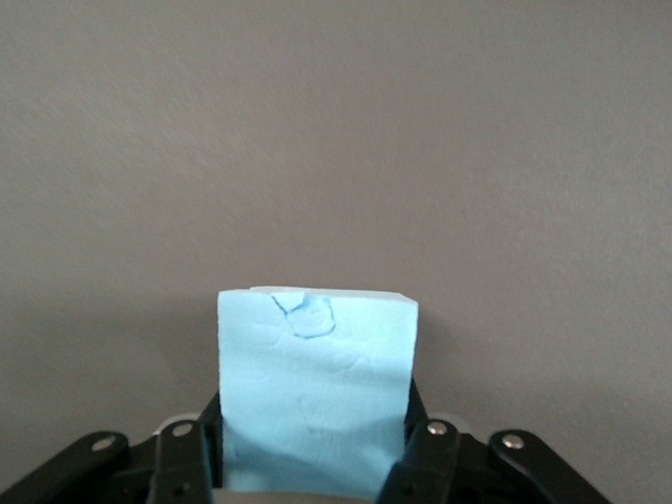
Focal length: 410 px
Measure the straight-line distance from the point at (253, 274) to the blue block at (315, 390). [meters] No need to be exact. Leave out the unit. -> 0.08
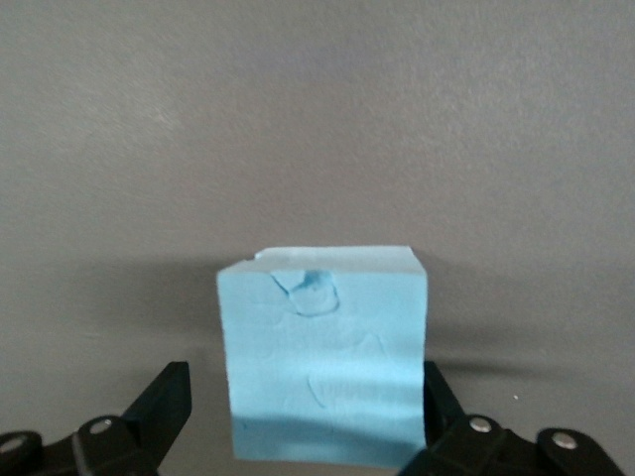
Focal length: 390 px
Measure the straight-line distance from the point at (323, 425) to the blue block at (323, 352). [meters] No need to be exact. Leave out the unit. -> 0.02
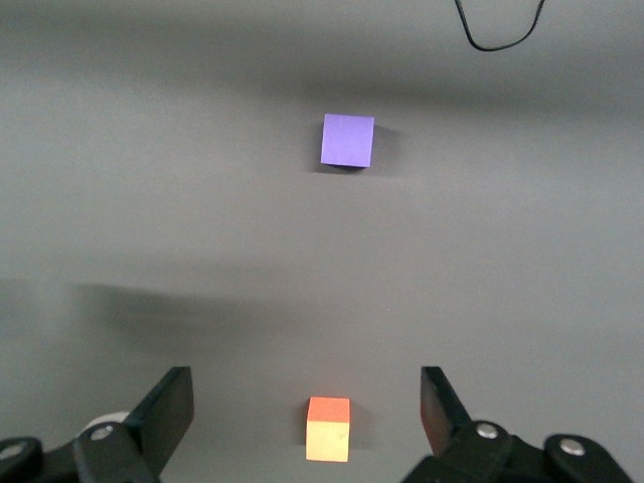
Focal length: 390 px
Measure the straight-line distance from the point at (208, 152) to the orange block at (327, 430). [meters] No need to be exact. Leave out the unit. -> 0.42
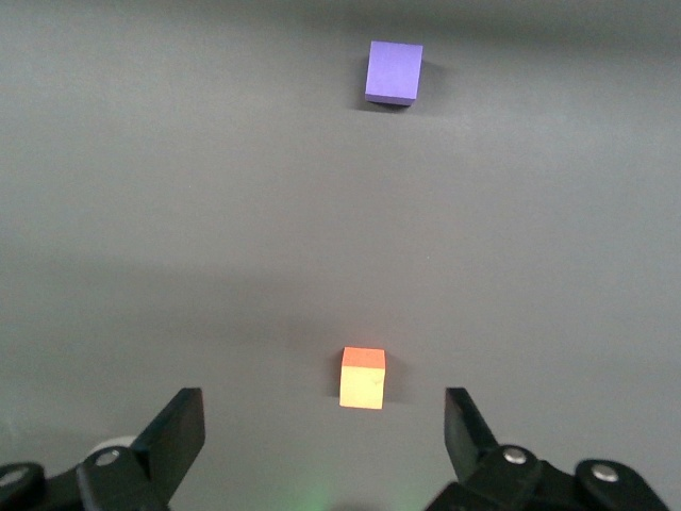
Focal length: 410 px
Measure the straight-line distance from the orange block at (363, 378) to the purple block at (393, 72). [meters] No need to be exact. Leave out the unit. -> 0.39
